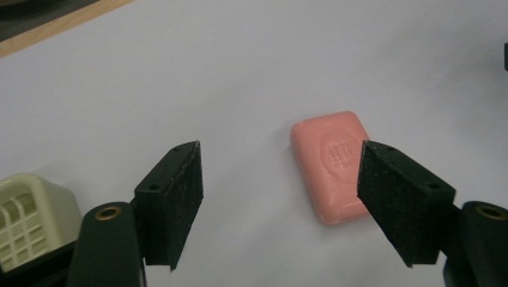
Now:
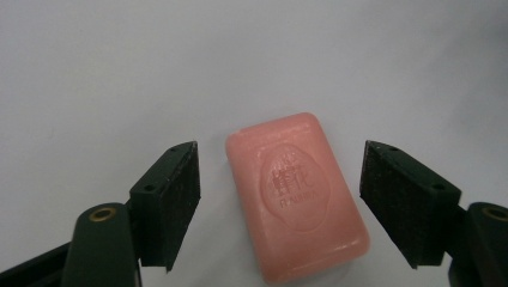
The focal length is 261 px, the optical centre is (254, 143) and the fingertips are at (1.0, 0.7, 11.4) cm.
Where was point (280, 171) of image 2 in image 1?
[334, 146]
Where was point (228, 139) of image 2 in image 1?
[294, 126]
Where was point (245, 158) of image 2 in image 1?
[308, 137]
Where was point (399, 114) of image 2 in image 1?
[413, 119]
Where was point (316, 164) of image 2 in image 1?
[358, 143]
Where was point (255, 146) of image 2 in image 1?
[315, 130]
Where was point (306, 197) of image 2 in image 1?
[352, 163]
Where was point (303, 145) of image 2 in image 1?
[348, 130]
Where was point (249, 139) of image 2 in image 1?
[310, 126]
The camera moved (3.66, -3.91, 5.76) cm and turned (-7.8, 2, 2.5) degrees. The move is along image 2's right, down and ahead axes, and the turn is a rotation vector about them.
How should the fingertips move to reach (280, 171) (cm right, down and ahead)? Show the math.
In image 1: (334, 146)
Lens distortion: small
With the camera's turn undone = (334, 146) rotated by (7.8, -2, -2.5) degrees = (324, 107)
Parallax in y = 107 - 171 = -64 px
Pixels from centre = 107 - 143 = -36 px
Depth = (focal length × move down - pixels from centre × move ahead) / parallax = (261 × (-3.91) - (-36) × 5.76) / (-64) = (-1020.51 - (-207.36)) / (-64) = -813.15 / (-64) = 12.7 cm
Right of the camera = (x - centre x) × depth / focal length = (280 - 254) × 12.7 / 261 = 1.3 cm
Down from the camera = (y - centre y) × depth / focal length = (171 - 143) × 12.7 / 261 = 1.4 cm
From the fingertips = (right, down, depth) - fingertips = (1.3, 1.4, 12.7) - (1.0, 0.7, 11.4) = (0.3, 0.7, 1.3) cm
Between the fingers? maybe
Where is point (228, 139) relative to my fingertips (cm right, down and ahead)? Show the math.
In image 1: (294, 126)
Lens distortion: small
With the camera's turn undone = (294, 126) rotated by (7.8, -2, -2.5) degrees = (284, 88)
Parallax in x = 284 - 228 = 56 px
Pixels from centre = 284 - 254 = 30 px
Depth = (focal length × move right - pixels from centre × move ahead) / parallax = (261 × 3.66 - 30 × 5.76) / 56 = (955.26 - 172.8) / 56 = 782.46 / 56 = 14.0 cm
Right of the camera = (x - centre x) × depth / focal length = (228 - 254) × 14.0 / 261 = -1.4 cm
Down from the camera = (y - centre y) × depth / focal length = (139 - 143) × 14.0 / 261 = -0.2 cm
From the fingertips = (right, down, depth) - fingertips = (-1.4, -0.2, 14.0) - (1.0, 0.7, 11.4) = (-2.4, -0.9, 2.6) cm
Between the fingers? no
